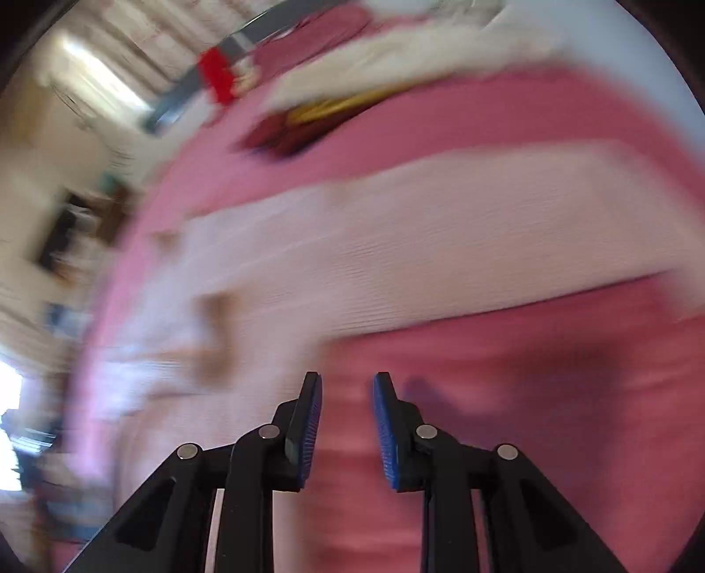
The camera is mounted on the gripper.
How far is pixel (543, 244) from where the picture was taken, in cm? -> 11.2
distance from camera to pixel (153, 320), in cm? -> 30.0
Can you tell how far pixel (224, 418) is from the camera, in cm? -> 17.3
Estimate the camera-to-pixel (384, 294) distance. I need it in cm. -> 14.9
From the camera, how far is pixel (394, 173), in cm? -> 18.5
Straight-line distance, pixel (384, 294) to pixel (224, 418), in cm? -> 14.4
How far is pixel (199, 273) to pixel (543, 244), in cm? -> 31.5
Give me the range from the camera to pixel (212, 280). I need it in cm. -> 25.0
